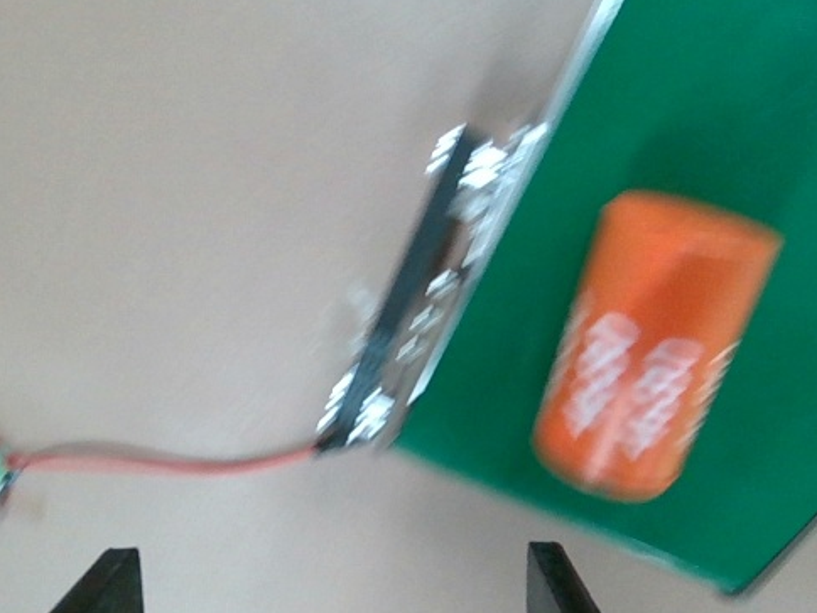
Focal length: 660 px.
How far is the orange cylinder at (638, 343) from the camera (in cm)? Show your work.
Real size ≈ 4.7 cm
Opposite edges: (571, 317), (722, 377)
Size in pixels = √((722 - 571)² + (377 - 317)²) = 162 px
Depth = focal length · real size / size in pixels = 660 · 4.7 / 162 = 19.1 cm
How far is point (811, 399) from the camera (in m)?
0.214
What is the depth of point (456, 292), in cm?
22.5
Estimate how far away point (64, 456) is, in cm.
37.4
